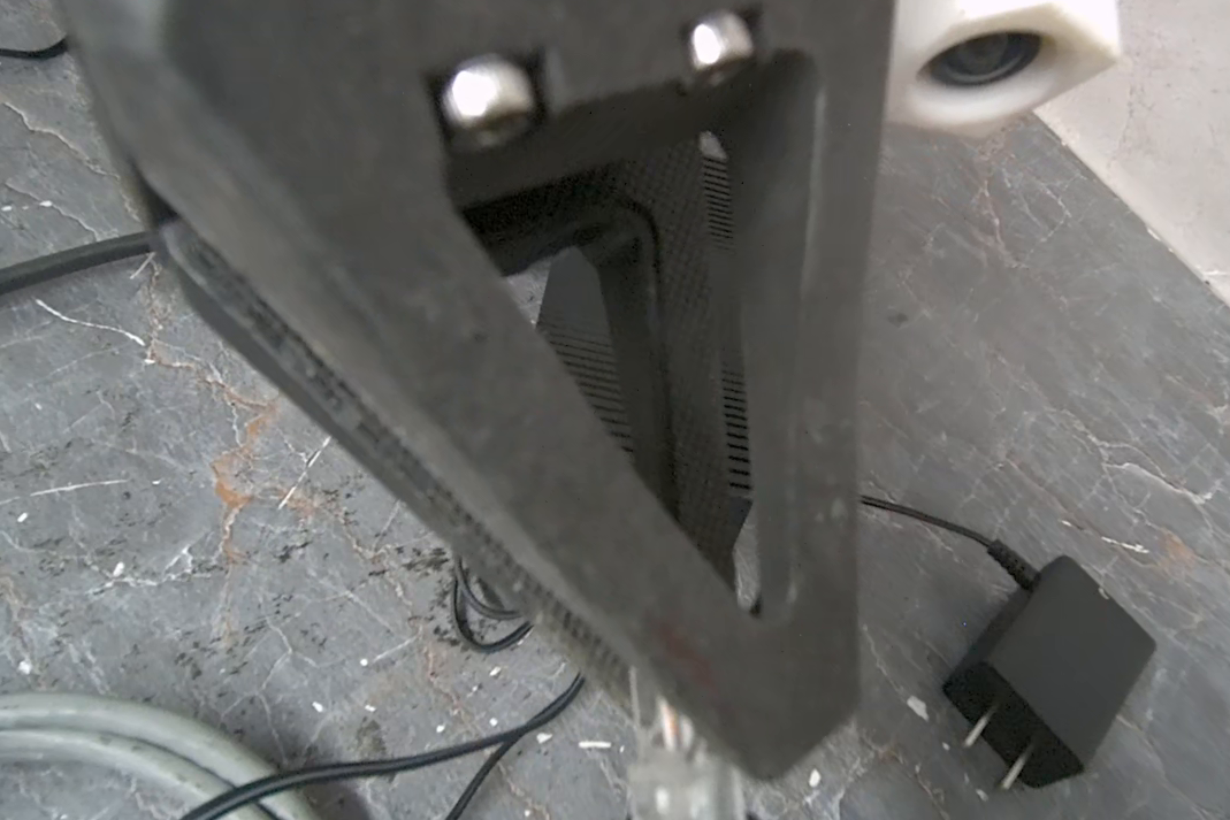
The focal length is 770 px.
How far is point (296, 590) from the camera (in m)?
0.199
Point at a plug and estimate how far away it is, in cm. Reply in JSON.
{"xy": [1043, 681], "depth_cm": 20.9}
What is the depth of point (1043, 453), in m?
0.288
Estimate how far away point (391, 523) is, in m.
0.215
